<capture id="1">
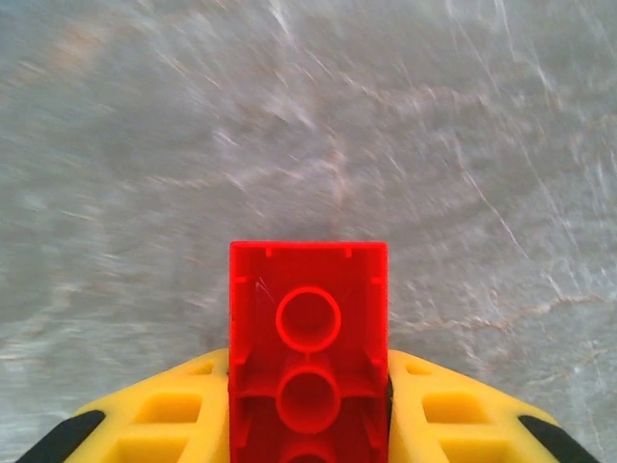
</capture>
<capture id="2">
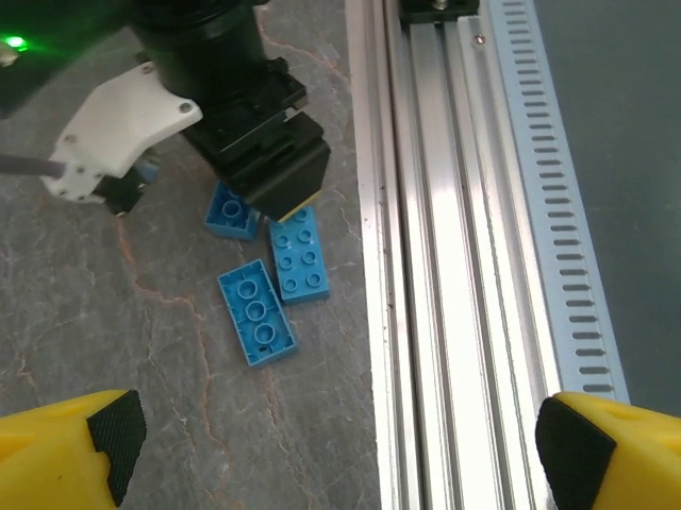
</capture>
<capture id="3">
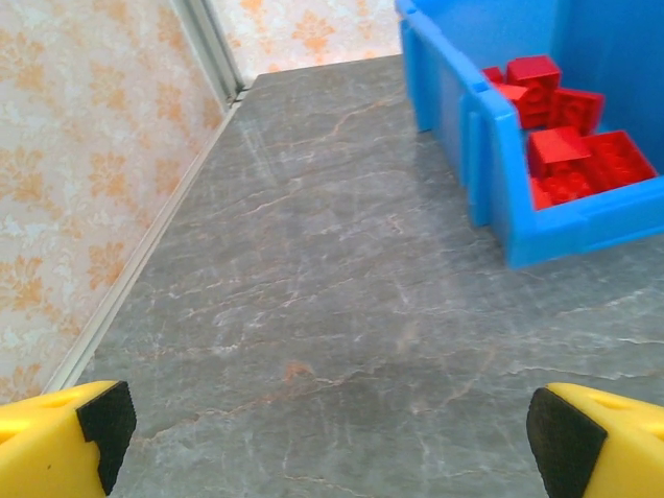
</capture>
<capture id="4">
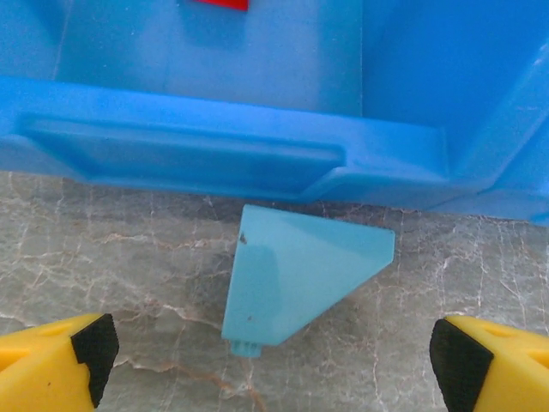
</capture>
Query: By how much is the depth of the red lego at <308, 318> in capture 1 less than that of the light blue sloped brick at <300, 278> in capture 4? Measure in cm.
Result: 2.7 cm.
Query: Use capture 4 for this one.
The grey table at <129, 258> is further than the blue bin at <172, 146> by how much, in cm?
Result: Approx. 4.2 cm.
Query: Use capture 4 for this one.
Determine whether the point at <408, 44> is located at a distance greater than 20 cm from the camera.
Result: No.
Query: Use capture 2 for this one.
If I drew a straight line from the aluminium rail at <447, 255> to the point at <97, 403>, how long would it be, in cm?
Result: Approx. 25.5 cm.
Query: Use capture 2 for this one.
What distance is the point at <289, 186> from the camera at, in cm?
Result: Approx. 24.1 cm.
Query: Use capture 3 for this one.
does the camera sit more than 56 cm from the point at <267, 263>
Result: No.
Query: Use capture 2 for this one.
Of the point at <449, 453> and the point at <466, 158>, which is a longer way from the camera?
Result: The point at <466, 158>.
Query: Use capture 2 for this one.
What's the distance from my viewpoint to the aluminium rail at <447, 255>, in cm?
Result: Approx. 30.0 cm.
